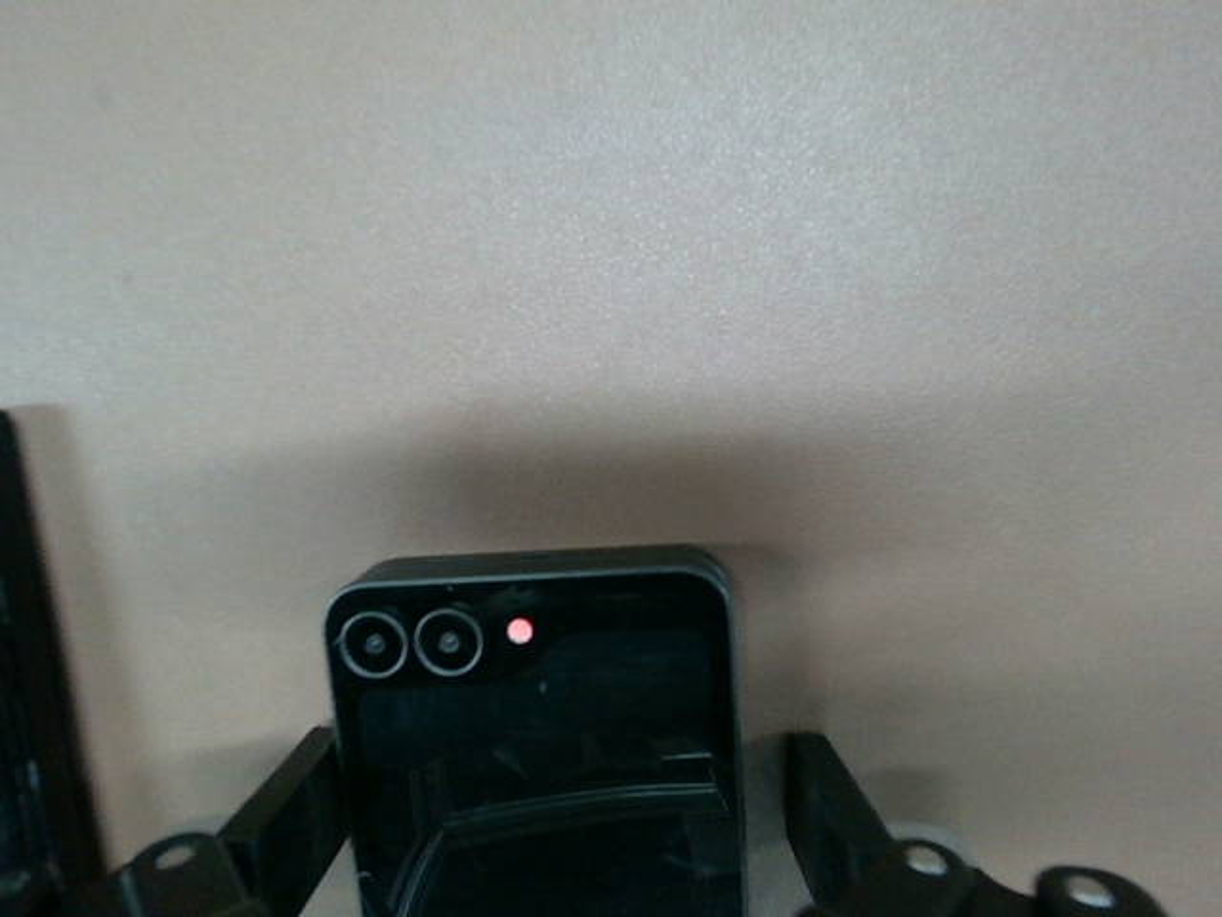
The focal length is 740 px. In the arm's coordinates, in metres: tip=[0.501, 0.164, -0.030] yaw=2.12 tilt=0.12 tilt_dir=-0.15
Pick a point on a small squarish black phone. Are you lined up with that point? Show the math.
Small squarish black phone: at (535, 736)
Spot straight below the gripper: (570, 746)
Error right in the image ~ -0.001 m
Error up in the image ~ 0.023 m
Image right, in the arm's axes = (cos(yaw), sin(yaw)) = (cos(2.12), sin(2.12)) = (-0.522, 0.853)
Image up, in the arm's axes = (-sin(yaw), cos(yaw)) = (-0.853, -0.522)
Move = error right * image right + error up * image up = -0.001 * (-0.522, 0.853) + 0.023 * (-0.853, -0.522) = (-0.019, -0.013) m
Goal = tip + move = (0.501, 0.164) + (-0.019, -0.013) = (0.482, 0.151) m
Distance to move = sqrt((-0.019)**2 + (-0.013)**2) = 0.023 m
Lined up (within 0.02 m)? 0.023 >= 0.02, so no
